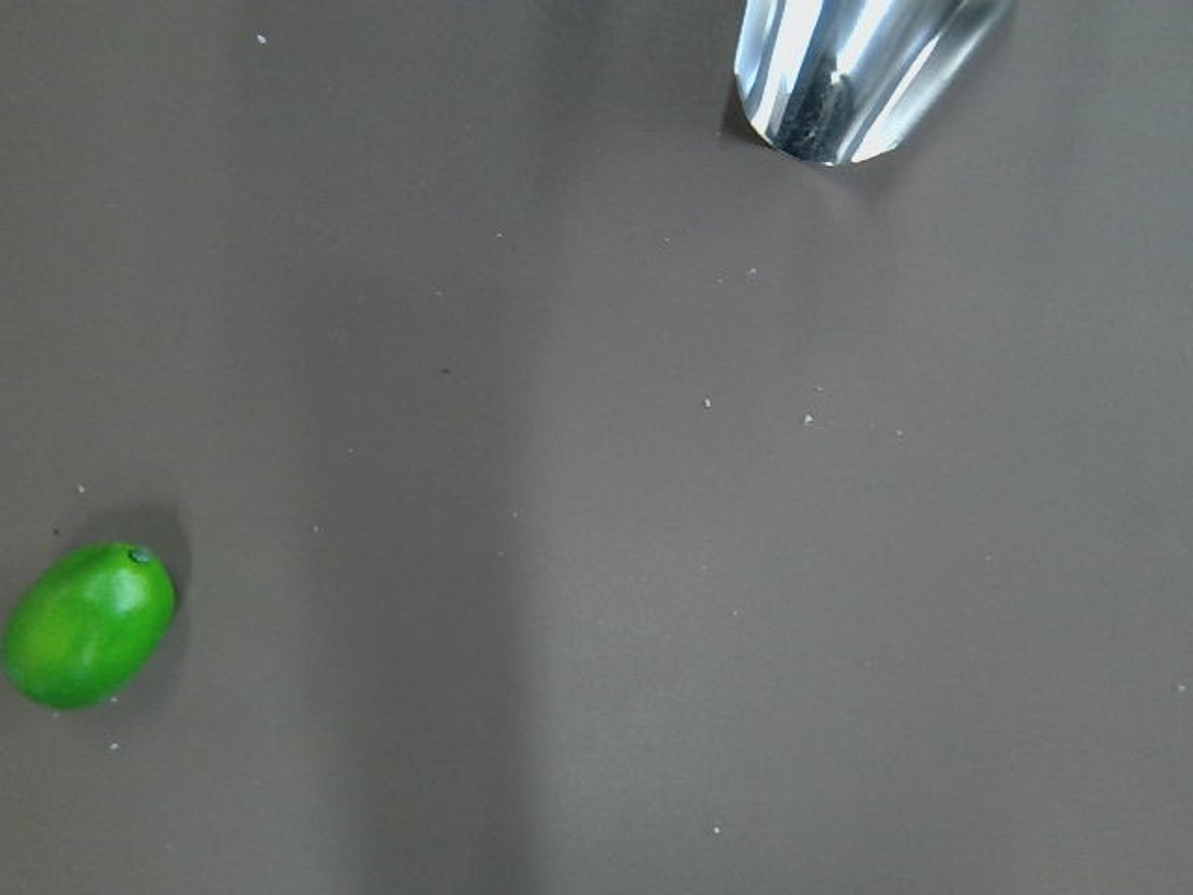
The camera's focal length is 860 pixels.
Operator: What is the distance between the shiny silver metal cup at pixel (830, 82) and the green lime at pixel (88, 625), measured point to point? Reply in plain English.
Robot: Roughly 34.2 cm in a straight line.
